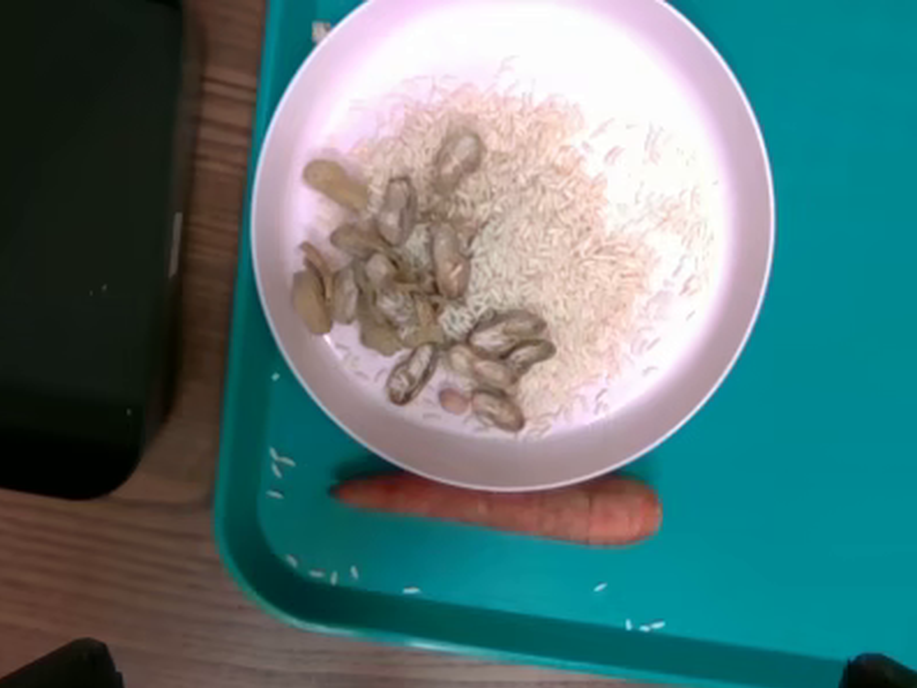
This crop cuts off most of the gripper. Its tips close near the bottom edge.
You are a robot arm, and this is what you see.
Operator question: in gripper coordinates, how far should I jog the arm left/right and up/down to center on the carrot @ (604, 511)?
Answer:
right: 0.048 m, down: 0.087 m
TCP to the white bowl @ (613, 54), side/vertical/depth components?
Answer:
right: 0.048 m, up: 0.071 m, forward: 0.227 m
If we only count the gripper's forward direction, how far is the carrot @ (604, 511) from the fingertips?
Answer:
~0.173 m
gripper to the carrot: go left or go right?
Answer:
right
